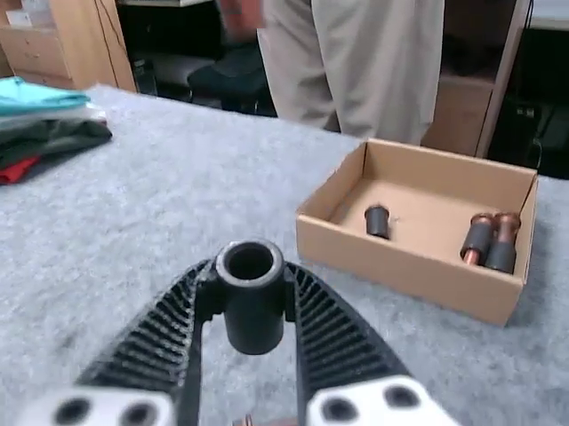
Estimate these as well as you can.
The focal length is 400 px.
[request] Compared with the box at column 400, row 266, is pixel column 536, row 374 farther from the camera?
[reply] no
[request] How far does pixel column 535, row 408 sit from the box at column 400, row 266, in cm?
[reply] approx 11 centimetres
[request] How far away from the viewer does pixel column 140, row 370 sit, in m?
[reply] Estimated at 0.08 metres.
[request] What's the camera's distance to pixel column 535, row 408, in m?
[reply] Roughly 0.21 metres.
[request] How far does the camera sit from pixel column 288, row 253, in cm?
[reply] About 33 centimetres from the camera.
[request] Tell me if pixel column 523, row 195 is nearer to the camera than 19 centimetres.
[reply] no
